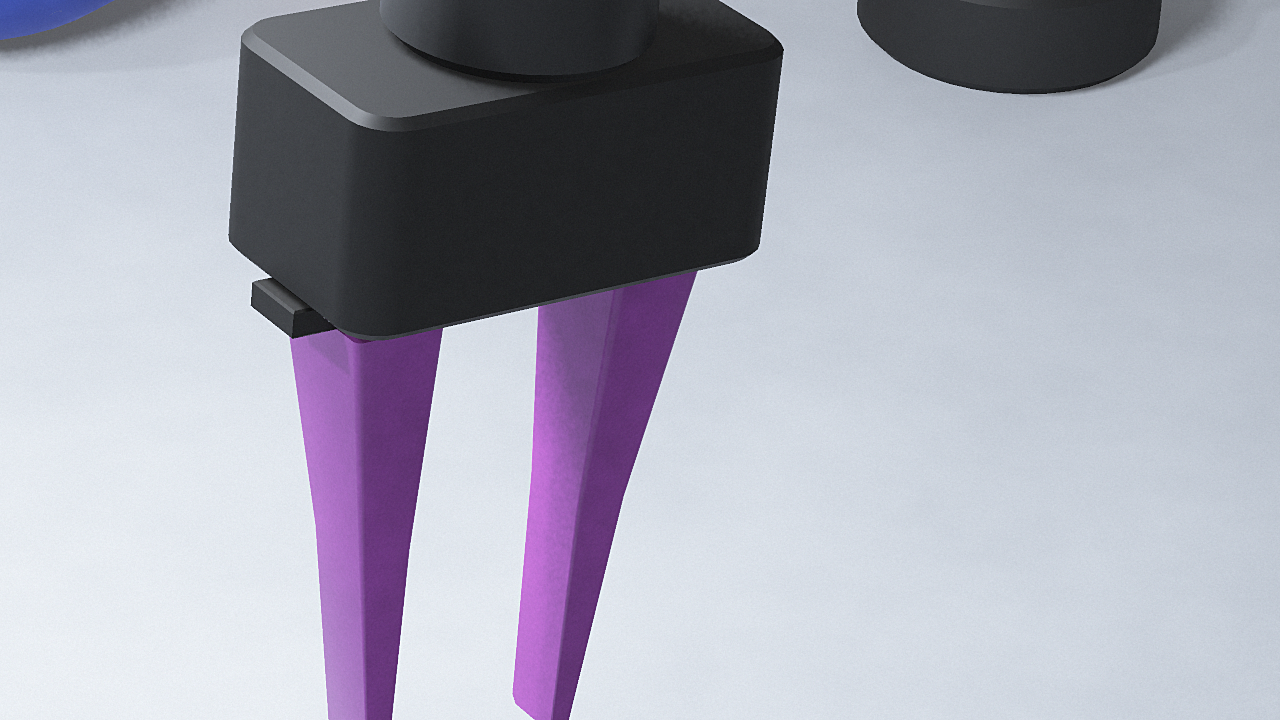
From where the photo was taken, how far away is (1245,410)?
1233 millimetres

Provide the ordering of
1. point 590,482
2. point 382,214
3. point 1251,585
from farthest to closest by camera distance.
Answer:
point 1251,585, point 590,482, point 382,214

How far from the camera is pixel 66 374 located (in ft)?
4.007

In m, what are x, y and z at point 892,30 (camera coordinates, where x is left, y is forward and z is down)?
(-0.077, 1.390, -0.101)

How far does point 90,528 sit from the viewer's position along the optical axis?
1.159m

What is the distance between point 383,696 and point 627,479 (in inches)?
2.63

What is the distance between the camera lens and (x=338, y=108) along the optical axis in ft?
2.739

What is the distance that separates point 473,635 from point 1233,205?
31.8 cm

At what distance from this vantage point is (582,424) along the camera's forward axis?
0.916 meters

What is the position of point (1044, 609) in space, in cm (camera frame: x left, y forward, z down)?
(-10.2, 114.7, 6.3)

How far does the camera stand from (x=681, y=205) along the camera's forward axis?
0.879 metres

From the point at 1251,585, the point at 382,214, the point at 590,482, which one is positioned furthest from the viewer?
the point at 1251,585

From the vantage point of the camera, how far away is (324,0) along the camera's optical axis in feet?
4.646

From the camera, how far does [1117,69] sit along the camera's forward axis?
1388mm

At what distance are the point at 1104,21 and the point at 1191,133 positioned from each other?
4.3 centimetres

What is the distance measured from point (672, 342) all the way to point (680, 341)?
1.105ft

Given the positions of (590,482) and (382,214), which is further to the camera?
(590,482)

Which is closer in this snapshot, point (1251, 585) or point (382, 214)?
point (382, 214)

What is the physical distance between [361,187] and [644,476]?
14.38 inches

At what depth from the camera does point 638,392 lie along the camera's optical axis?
36.04 inches

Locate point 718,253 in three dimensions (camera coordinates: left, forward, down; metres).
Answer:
(-0.015, 0.890, -0.021)

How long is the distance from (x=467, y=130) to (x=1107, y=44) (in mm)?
572
